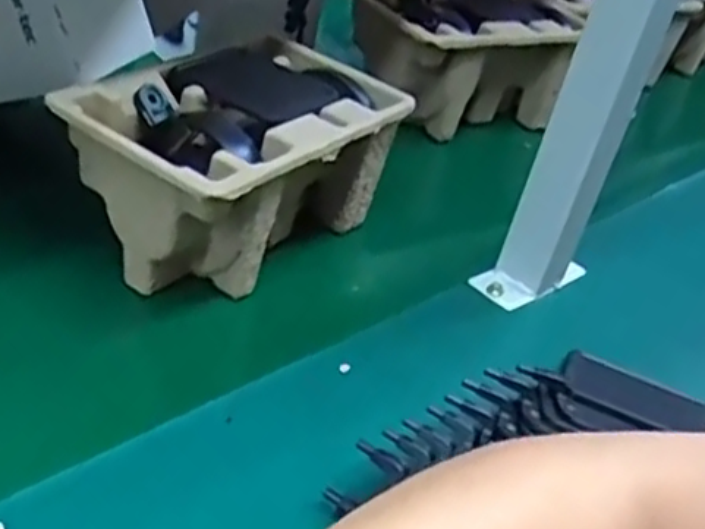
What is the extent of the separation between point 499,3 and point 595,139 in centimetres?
28.8

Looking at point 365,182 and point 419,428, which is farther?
point 365,182

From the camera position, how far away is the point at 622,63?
60.3cm

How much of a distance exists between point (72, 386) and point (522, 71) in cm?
52.0

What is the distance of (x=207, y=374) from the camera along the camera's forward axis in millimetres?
581

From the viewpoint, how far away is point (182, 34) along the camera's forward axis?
845mm

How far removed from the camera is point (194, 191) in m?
0.488

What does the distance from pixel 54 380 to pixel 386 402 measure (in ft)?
0.706

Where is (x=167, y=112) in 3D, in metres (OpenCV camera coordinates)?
(-0.122, -0.100, 0.584)

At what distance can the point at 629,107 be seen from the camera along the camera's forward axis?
0.617 m

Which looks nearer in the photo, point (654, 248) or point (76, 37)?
point (76, 37)

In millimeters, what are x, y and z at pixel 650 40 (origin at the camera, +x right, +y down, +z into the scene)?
(188, -142, 586)

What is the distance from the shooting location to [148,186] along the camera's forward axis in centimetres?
52.4

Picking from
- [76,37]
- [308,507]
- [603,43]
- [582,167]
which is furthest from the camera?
[582,167]

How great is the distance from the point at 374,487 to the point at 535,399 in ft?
0.417

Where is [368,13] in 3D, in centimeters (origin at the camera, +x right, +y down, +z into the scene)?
(1.4, -22.9, 82.3)

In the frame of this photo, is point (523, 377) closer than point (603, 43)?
Yes

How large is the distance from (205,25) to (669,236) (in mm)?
528

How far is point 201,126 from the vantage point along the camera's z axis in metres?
0.564

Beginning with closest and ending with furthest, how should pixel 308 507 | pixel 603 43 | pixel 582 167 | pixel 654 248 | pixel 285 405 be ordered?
pixel 308 507 → pixel 285 405 → pixel 603 43 → pixel 582 167 → pixel 654 248

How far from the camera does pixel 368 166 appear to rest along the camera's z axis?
657 mm

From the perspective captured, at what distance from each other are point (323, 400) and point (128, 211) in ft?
0.553

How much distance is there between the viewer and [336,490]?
1.480ft
